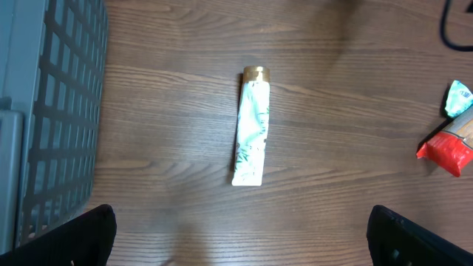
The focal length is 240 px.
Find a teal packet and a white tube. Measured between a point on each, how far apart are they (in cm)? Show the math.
Teal packet: pixel (460, 97), depth ≈ 54.5 cm
White tube: pixel (253, 111), depth ≈ 41.9 cm
Difference across the image ≈ 48.6 cm
Depth difference = 54.5 − 41.9 = 12.6 cm
Total distance = √(difference across the image² + depth difference²) = √(48.6² + 12.6²) = 50.2 cm
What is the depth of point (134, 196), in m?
0.406
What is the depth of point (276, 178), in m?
0.462
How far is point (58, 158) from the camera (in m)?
0.225
